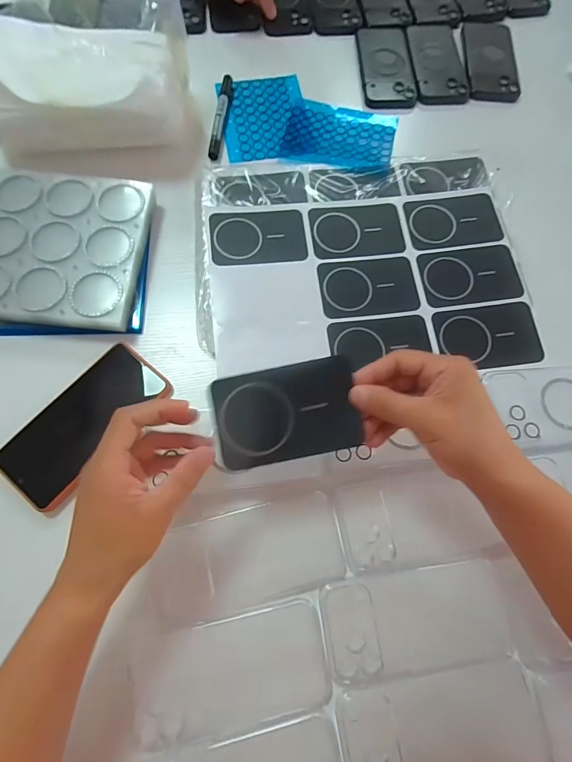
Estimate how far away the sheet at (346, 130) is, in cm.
50.0
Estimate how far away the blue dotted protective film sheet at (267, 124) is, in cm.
50.6
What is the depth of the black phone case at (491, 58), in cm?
54.8
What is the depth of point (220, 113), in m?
0.492
